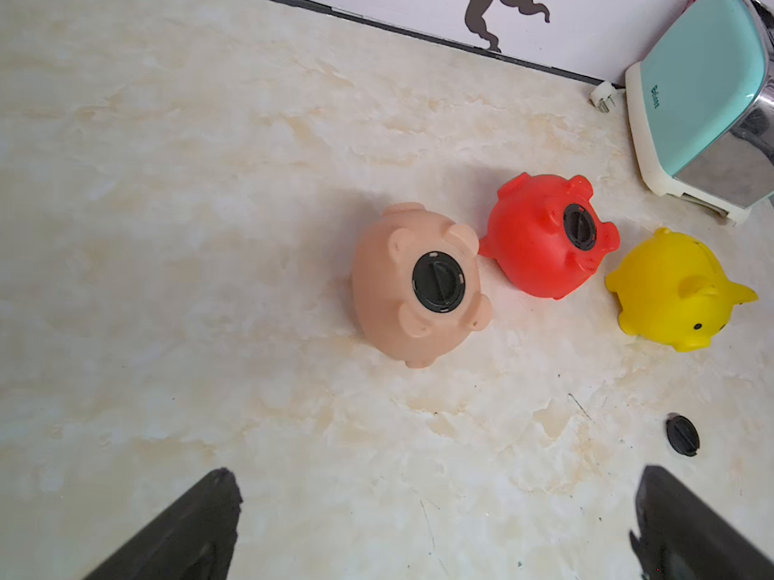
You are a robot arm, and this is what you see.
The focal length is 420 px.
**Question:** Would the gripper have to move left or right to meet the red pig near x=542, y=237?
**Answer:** right

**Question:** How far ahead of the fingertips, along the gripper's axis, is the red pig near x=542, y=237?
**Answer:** about 276 millimetres

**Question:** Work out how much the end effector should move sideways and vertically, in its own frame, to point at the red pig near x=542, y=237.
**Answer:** 96 millimetres right and 63 millimetres down

